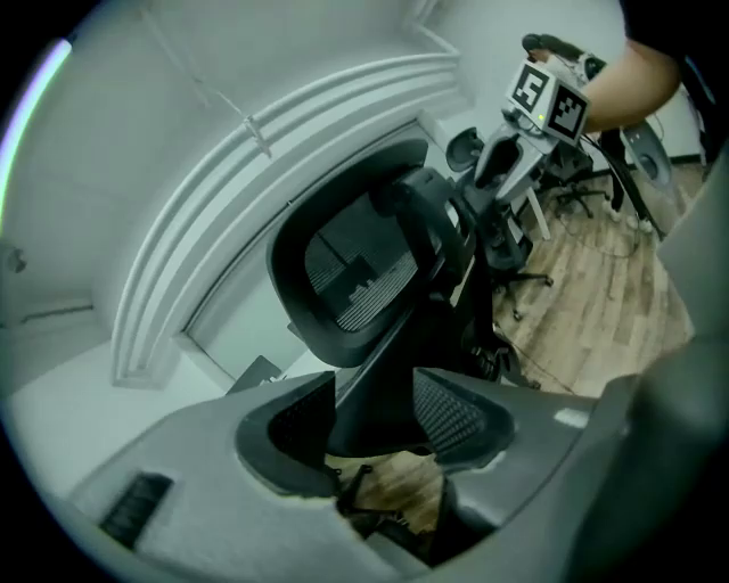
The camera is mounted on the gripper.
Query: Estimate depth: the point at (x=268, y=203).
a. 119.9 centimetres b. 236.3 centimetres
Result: a
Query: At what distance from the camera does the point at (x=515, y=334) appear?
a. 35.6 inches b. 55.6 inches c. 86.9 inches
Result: a
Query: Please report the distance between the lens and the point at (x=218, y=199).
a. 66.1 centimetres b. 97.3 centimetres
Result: b
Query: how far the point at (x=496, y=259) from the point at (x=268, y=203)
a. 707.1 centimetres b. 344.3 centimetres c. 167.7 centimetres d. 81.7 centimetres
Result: c
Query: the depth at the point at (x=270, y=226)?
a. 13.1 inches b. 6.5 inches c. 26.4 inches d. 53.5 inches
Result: d
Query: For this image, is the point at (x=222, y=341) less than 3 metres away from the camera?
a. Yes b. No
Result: a
